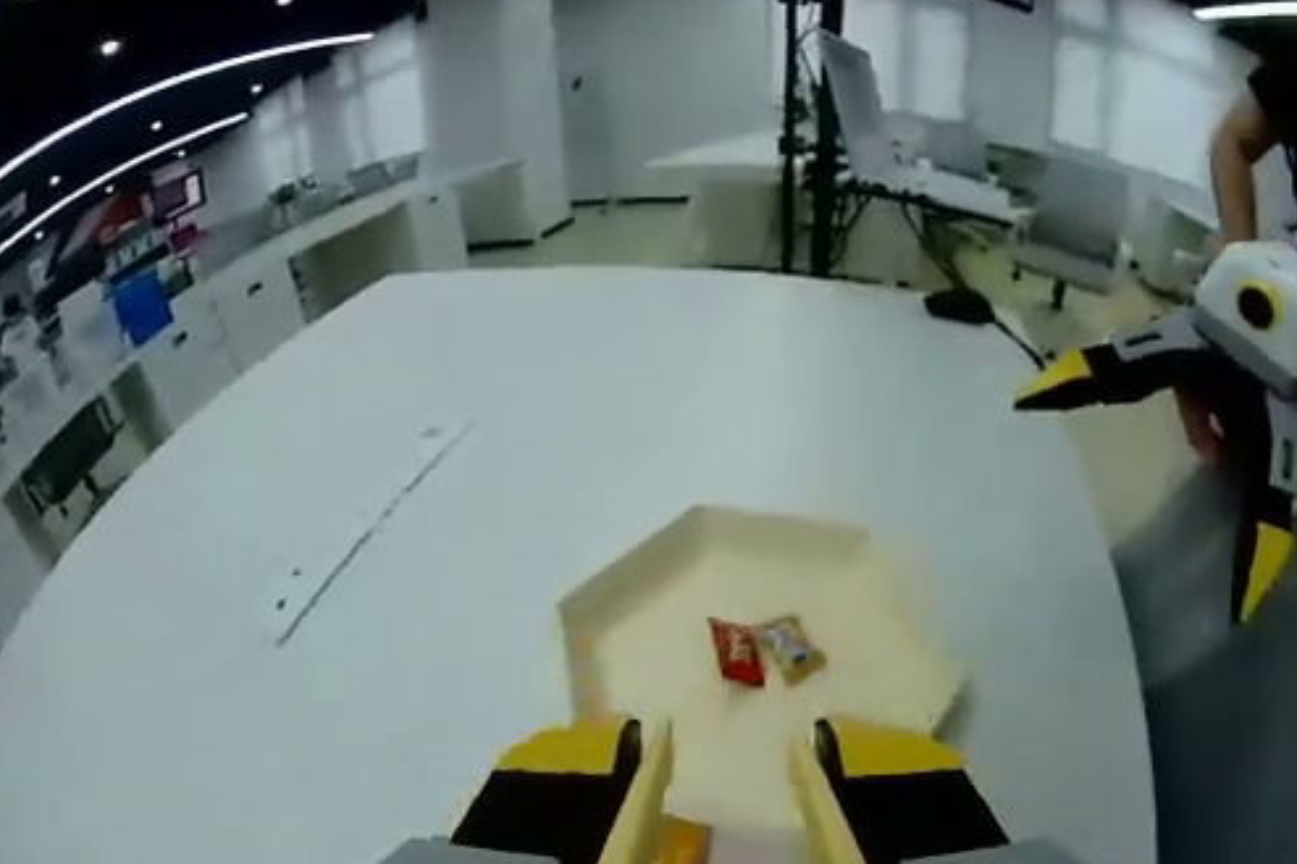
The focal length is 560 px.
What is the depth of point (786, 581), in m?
0.34
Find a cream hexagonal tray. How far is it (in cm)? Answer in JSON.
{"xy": [723, 563], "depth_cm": 35.7}
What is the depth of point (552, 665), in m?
0.30
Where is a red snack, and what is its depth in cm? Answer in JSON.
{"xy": [736, 642], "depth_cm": 29.0}
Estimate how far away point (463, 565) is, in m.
0.36
